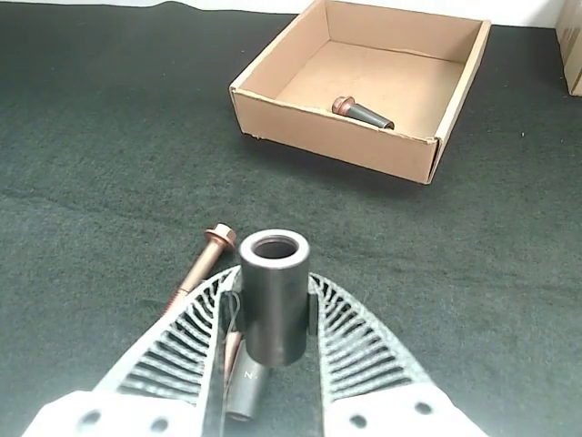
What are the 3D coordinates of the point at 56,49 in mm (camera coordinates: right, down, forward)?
(-269, -190, 484)

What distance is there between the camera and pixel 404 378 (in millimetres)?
86

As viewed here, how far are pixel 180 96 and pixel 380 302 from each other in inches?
10.60

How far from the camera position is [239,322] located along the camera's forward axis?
0.400ft

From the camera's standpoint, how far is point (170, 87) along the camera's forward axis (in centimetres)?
39.8

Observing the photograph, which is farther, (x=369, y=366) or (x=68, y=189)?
(x=68, y=189)

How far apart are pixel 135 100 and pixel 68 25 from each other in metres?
0.22

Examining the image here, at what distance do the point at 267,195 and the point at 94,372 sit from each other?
151 millimetres

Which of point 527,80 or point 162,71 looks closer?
point 527,80

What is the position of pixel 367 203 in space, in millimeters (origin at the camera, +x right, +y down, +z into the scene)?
(54, -6, 277)

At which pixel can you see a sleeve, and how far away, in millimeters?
[274, 305], 115 millimeters

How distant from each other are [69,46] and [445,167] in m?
0.44

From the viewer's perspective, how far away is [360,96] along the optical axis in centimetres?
34.5

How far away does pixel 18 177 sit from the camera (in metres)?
0.35

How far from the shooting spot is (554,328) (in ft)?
0.69

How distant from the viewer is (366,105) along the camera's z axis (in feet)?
1.11

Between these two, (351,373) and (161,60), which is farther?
(161,60)

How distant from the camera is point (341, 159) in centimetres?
29.4
